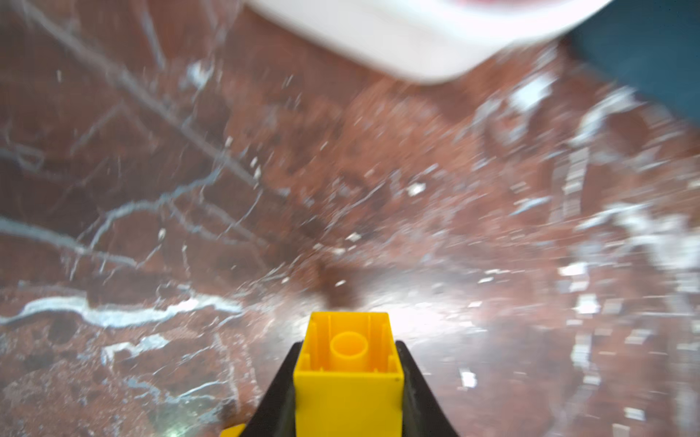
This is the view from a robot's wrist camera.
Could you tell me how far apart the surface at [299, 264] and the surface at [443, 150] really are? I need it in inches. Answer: approx. 3.9 inches
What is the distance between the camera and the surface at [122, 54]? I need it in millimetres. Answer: approx. 119 millimetres
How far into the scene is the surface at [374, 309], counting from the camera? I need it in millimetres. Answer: approx. 141 millimetres
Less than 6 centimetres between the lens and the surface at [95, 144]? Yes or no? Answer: no
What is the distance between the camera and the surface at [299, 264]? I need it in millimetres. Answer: approx. 136 millimetres
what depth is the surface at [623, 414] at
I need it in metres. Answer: approx. 0.160 metres
